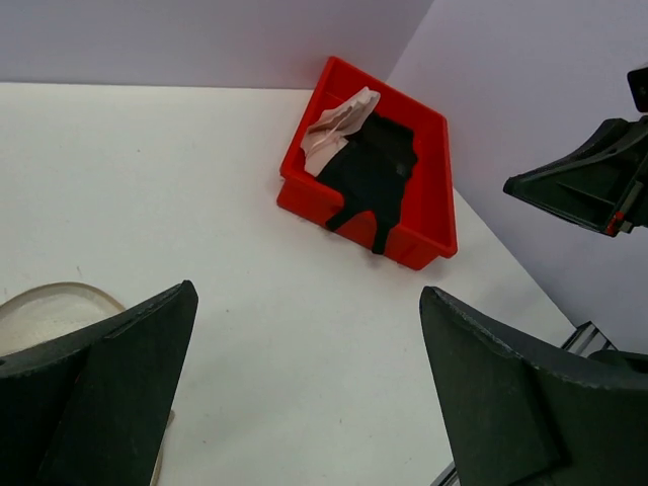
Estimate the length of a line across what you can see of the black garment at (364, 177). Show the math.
True span ~ 13.8 cm
Endpoints: (331, 161), (402, 196)
Span in pixels = sqrt((402 - 331)**2 + (196 - 161)**2) = 79 px
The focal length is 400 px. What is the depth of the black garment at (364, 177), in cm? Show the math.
Distance from the camera = focal length * true span / span in pixels = 400 * 13.8 / 79 = 69.9 cm
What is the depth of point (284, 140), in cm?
70.6
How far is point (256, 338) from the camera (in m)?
0.458
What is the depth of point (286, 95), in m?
0.795
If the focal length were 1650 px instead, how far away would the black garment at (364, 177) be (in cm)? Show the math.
Distance from the camera = focal length * true span / span in pixels = 1650 * 13.8 / 79 = 288.2 cm
